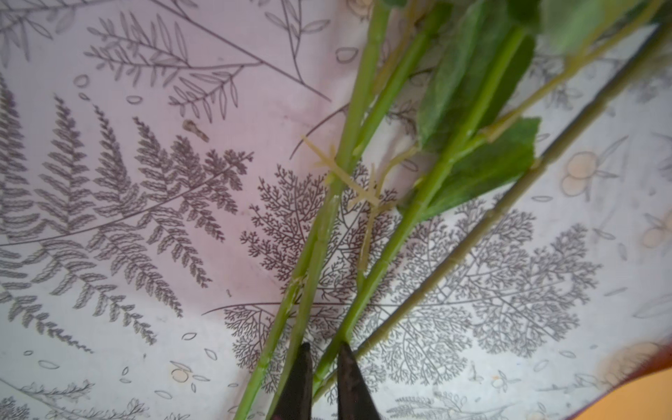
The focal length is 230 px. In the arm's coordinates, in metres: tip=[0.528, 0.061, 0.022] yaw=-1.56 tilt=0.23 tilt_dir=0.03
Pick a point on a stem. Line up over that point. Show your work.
Stem: pixel (472, 239)
Going straight down, the gripper lands at: (324, 339)
Offset right in the picture ~ 0.057 m
Offset up in the picture ~ 0.043 m
Picture right, in the arm's axes = (cos(yaw), sin(yaw)) = (cos(-1.56), sin(-1.56)) = (0.011, -1.000)
Picture up, in the arm's axes = (-sin(yaw), cos(yaw)) = (1.000, 0.011)
Move = offset right * picture right + offset up * picture up = 0.057 * (0.011, -1.000) + 0.043 * (1.000, 0.011) = (0.044, -0.057) m
Goal = tip + move = (0.528, 0.061) + (0.044, -0.057) = (0.572, 0.004) m
Length of the move = sqrt(0.044**2 + (-0.057)**2) = 0.072 m
Lined up already (within 0.02 m)? 0.072 >= 0.02, so no
